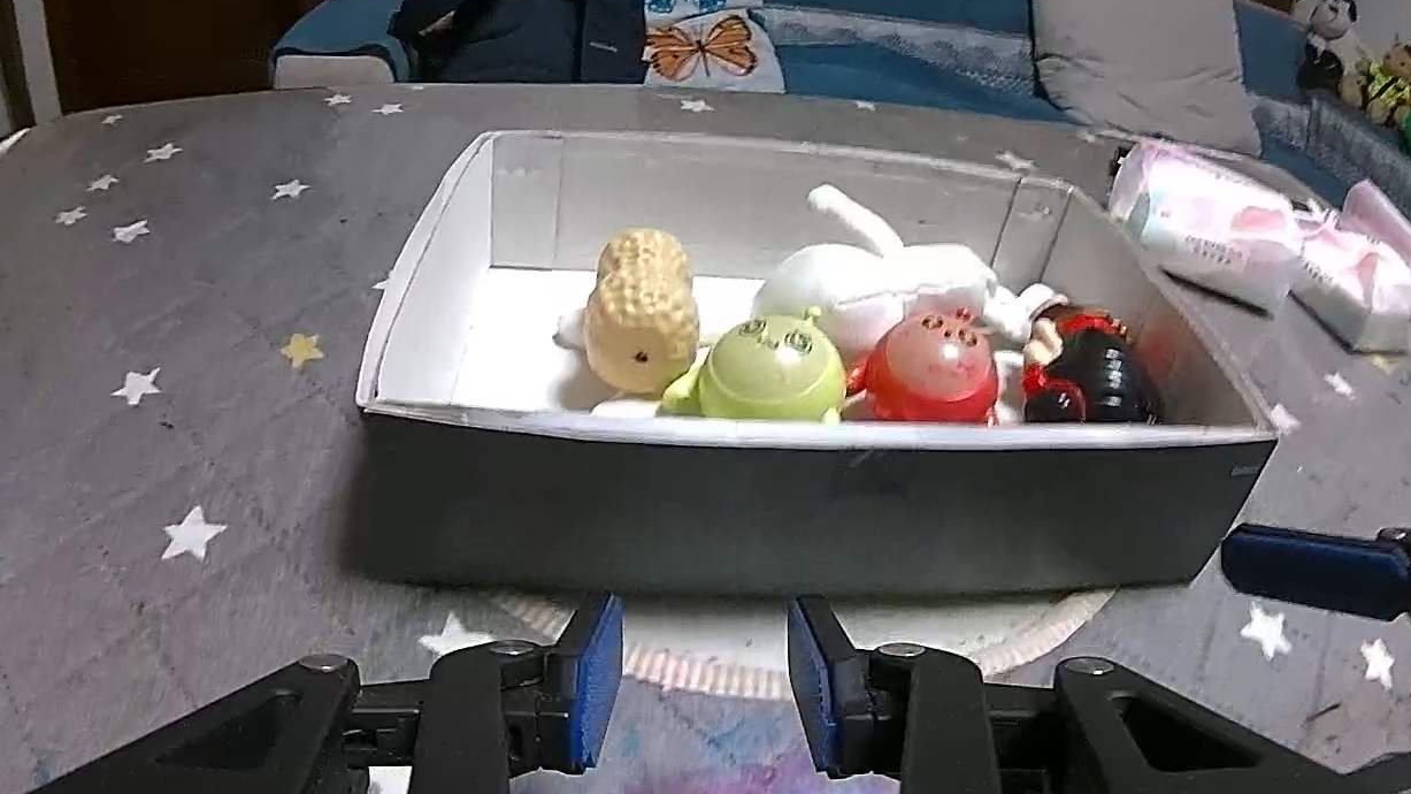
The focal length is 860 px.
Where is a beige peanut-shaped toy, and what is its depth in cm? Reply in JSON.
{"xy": [643, 312], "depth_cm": 28.4}
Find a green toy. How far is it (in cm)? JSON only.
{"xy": [764, 375], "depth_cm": 27.3}
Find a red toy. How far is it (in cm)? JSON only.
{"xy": [930, 369], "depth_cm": 28.7}
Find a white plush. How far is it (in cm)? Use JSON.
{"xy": [873, 277], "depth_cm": 32.7}
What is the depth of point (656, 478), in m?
0.22
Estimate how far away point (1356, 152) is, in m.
1.72
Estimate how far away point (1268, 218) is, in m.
0.44
